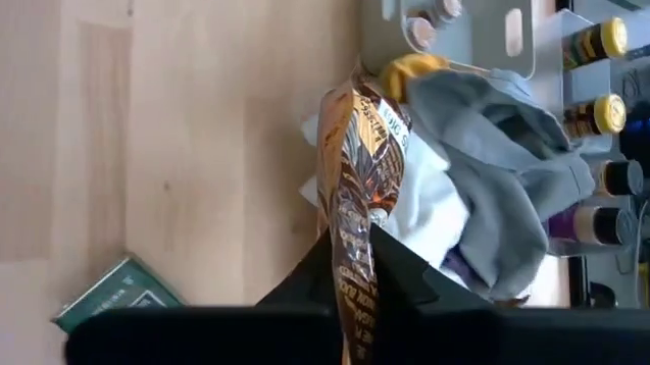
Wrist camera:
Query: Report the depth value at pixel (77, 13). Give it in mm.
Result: The camera is 252 millimeters from pixel (77, 13).
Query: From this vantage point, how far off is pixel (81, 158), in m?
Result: Its depth is about 0.250 meters.
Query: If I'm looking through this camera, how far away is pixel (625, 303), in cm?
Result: The camera is 56.6 centimeters from pixel (625, 303).
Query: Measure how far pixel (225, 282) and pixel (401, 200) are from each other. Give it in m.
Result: I get 0.172 meters.
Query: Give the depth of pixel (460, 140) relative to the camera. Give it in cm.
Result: Somewhere near 23.8 centimeters.
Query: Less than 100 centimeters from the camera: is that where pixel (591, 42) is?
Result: Yes.
